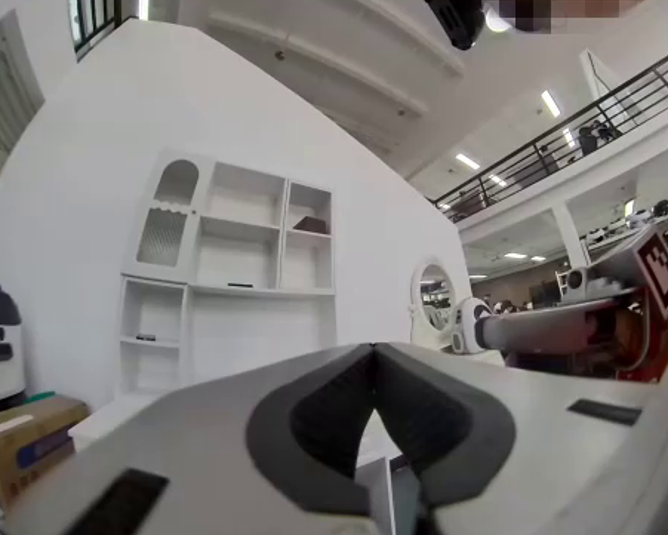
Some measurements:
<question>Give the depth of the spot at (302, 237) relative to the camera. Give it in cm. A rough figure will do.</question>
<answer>~109 centimeters</answer>
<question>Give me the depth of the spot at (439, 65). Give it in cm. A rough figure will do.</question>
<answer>~292 centimeters</answer>
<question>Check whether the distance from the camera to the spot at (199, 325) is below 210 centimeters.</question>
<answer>yes</answer>
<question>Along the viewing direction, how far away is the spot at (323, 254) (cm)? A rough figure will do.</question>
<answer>~115 centimeters</answer>
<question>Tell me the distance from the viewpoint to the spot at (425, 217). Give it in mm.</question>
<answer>~1860 millimeters</answer>
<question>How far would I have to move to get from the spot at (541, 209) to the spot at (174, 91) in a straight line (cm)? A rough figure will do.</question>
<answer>~396 centimeters</answer>
